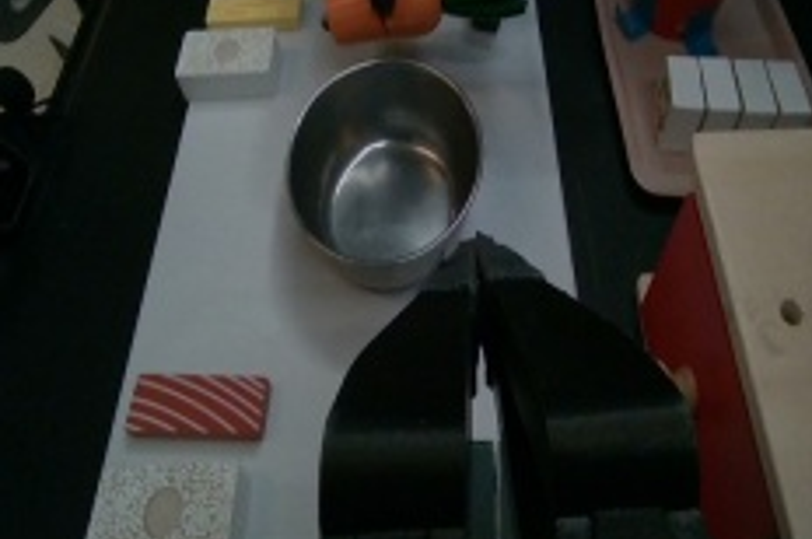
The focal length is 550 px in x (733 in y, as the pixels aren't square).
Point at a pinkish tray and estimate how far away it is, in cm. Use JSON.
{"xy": [750, 22], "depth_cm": 44.6}
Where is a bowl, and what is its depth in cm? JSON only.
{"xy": [383, 162], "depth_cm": 38.0}
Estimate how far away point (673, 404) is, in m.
0.08
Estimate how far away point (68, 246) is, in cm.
36.0
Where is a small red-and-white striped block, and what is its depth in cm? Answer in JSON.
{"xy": [162, 407], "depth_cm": 29.7}
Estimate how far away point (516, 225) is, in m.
0.36
